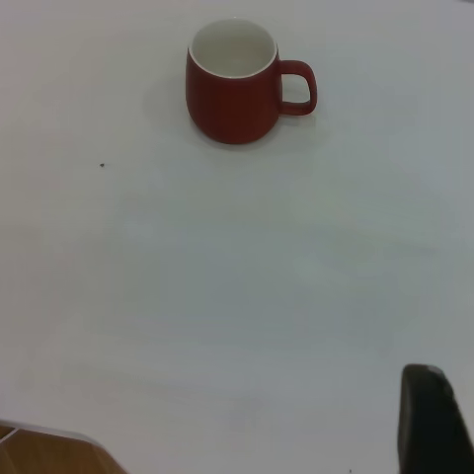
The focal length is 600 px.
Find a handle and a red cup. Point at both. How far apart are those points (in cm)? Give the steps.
Handle: pixel (297, 68), depth ≈ 53.3 cm
Red cup: pixel (236, 68), depth ≈ 54.9 cm
Offset across the image ≈ 5.6 cm
Depth offset = 54.9 − 53.3 = 1.6 cm
Distance = √(offset across the image² + depth offset²) = √(5.6² + 1.6²) = 5.8 cm
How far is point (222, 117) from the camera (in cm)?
51.4
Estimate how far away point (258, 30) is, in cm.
52.3
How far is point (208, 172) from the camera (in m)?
0.530
